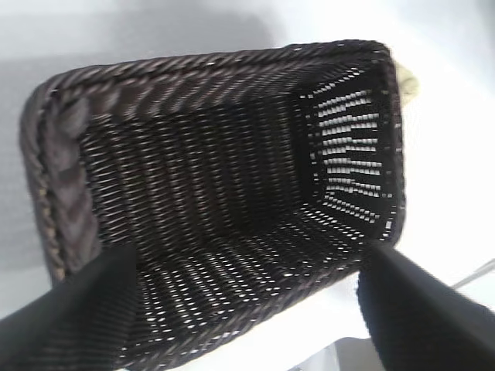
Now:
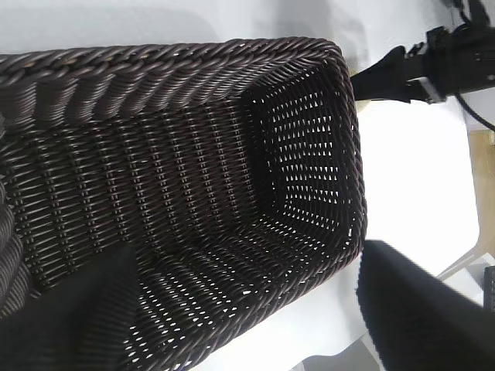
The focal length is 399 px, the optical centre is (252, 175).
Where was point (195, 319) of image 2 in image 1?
[244, 296]
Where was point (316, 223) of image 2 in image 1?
[356, 215]
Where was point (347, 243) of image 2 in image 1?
[385, 234]
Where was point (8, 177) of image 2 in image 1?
[88, 164]
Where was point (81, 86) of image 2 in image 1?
[155, 90]
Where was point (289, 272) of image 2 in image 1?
[328, 259]
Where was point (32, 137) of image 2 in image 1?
[107, 130]
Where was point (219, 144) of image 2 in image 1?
[267, 138]
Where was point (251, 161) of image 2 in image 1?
[296, 154]
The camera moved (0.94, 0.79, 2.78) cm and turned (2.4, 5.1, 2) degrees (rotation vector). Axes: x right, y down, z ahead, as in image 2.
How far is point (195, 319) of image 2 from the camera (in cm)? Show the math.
Match in image 1: (244, 296)
Lens distortion: small
Without the rotation = (244, 296) rotated by (-2.4, -5.1, -2) degrees = (213, 316)
Parallax in x = 213 − 195 = 18 px
Pixels from centre = 213 − 252 = -39 px
Depth = (focal length × move right − pixels from centre × move ahead) / parallax = (399 × 0.94 − (-39) × 2.78) / 18 = (375.06 − (-108.42)) / 18 = 483.48 / 18 = 26.9 cm
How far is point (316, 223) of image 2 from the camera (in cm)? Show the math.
Match in image 1: (356, 215)
Lens distortion: small
Without the rotation = (356, 215) rotated by (-2.4, -5.1, -2) degrees = (321, 228)
Parallax in x = 321 − 316 = 5 px, too small to triangulate
Depth by eye ≈ 36.4 cm
